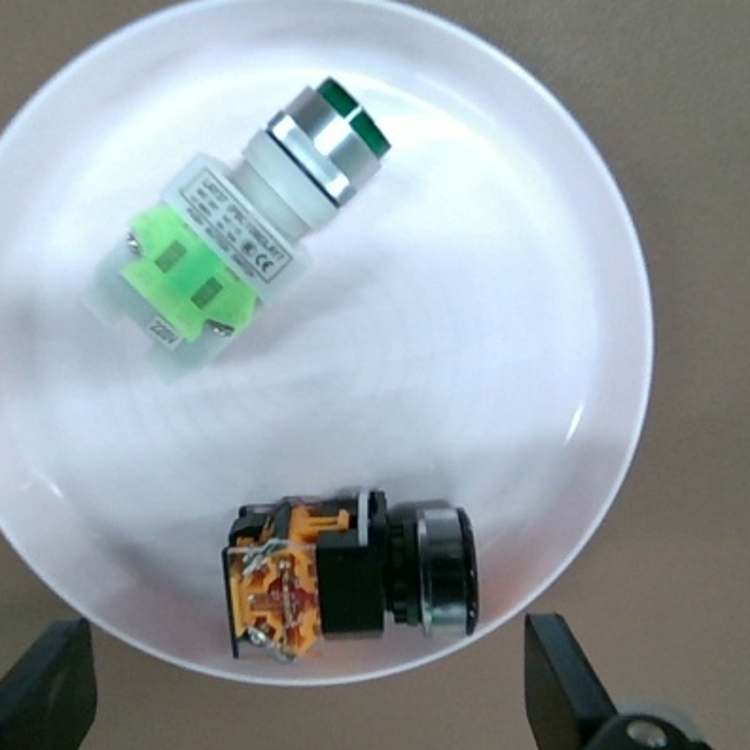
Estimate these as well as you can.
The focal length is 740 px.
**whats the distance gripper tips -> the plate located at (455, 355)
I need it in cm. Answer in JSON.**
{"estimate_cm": 8.6}

